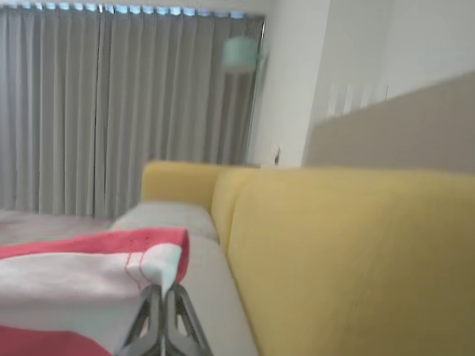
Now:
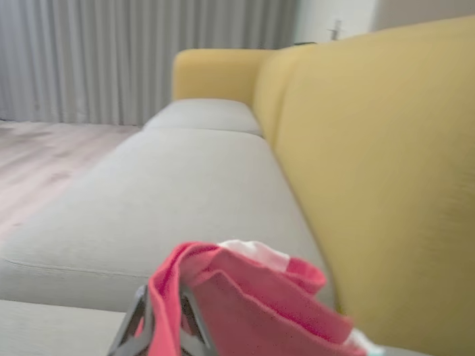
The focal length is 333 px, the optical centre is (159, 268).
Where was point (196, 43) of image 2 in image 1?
[163, 155]
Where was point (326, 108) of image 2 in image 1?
[261, 227]
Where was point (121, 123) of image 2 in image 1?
[93, 216]
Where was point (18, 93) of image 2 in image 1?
out of view
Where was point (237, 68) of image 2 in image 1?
[197, 178]
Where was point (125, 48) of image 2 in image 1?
[100, 154]
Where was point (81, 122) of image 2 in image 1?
[55, 213]
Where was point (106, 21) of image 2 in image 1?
[86, 132]
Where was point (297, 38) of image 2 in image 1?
[248, 157]
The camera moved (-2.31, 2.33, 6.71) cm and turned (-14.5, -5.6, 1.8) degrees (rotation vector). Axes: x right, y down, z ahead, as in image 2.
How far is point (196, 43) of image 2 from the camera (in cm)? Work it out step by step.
Same point in image 1: (163, 155)
Lens distortion: small
Without the rotation = (163, 155) rotated by (14.5, 5.6, -1.8) degrees = (193, 48)
Parallax in y = 48 - 43 = 5 px, too small to triangulate
Depth ≈ 294.6 cm
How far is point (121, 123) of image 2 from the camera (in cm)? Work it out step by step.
Same point in image 1: (93, 216)
Lens distortion: small
Without the rotation = (93, 216) rotated by (14.5, 5.6, -1.8) degrees = (120, 127)
Parallax in y = 127 - 123 = 4 px, too small to triangulate
Depth ≈ 337.8 cm
